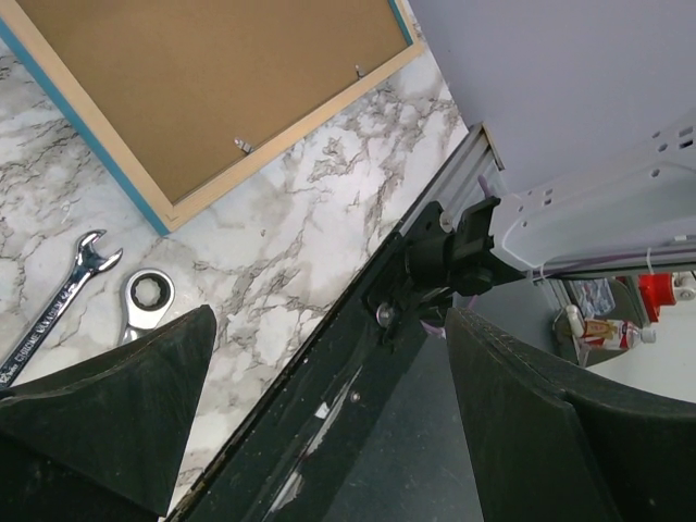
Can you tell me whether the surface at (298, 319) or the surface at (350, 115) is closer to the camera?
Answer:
surface at (298, 319)
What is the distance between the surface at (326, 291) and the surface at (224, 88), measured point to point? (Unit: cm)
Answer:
21.3
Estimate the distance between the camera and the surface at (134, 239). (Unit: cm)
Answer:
31.7
